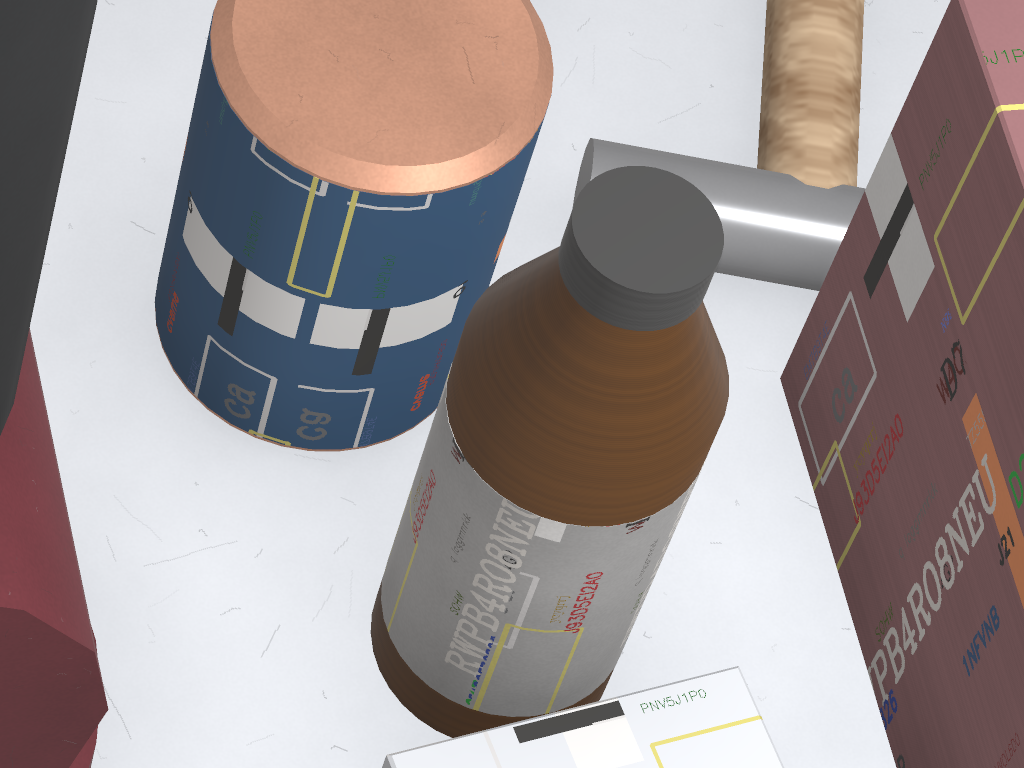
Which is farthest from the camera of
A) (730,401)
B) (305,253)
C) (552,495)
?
(730,401)

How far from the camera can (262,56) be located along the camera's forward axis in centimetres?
83.3

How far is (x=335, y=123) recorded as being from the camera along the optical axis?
2.712ft

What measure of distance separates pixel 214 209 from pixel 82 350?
74 mm

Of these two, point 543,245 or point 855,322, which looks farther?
point 543,245

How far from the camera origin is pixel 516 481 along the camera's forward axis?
795mm

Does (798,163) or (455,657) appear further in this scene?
(798,163)

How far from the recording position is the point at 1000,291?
81.7 centimetres

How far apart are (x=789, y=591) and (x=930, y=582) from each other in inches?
2.26

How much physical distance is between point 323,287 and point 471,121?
0.168 ft

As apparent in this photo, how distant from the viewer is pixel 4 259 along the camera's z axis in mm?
655

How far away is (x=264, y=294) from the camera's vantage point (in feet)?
2.832

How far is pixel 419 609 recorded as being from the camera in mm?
852

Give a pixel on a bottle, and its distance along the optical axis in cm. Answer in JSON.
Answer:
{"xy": [557, 462], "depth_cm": 78.6}

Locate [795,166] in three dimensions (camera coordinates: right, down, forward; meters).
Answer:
(0.068, -0.052, 0.955)

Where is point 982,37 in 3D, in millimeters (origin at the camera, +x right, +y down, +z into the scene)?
(97, -72, 820)

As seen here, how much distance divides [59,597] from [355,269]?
6.02 inches

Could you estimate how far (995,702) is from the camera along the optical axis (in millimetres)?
837
